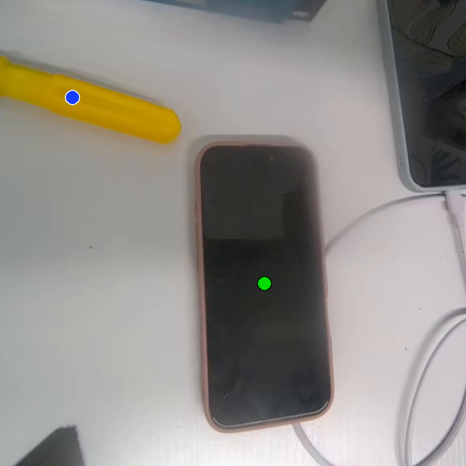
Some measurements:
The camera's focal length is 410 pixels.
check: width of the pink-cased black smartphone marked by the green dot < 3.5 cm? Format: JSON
{"estimate": false}
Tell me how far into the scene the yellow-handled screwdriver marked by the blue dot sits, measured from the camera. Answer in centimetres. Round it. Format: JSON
{"estimate_cm": 21}
